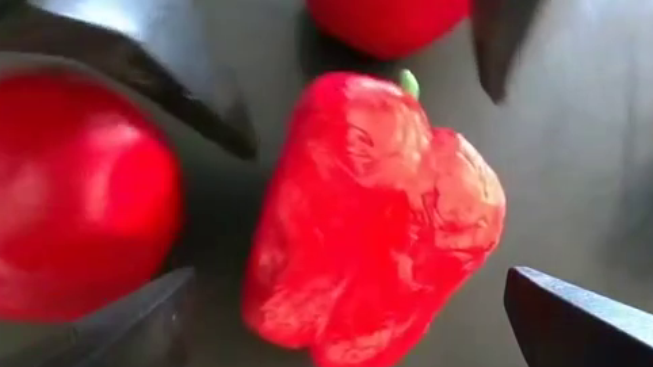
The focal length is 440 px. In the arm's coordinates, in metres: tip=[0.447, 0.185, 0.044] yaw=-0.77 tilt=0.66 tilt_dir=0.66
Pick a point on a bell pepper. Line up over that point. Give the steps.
Bell pepper: at (363, 220)
Going straight down, the gripper lands at: (366, 295)
Error right in the image ~ -0.004 m
Error up in the image ~ 0.014 m
Image right, in the arm's axes = (cos(yaw), sin(yaw)) = (cos(-0.77), sin(-0.77)) = (0.718, -0.696)
Image up, in the arm's axes = (-sin(yaw), cos(yaw)) = (0.696, 0.718)
Move = error right * image right + error up * image up = -0.004 * (0.718, -0.696) + 0.014 * (0.696, 0.718) = (0.007, 0.013) m
Target = tip + move = (0.447, 0.185) + (0.007, 0.013) = (0.454, 0.198) m
Distance to move = sqrt(0.007**2 + 0.013**2) = 0.015 m
Lined up already (within 0.02 m)? 0.015 < 0.02, so yes
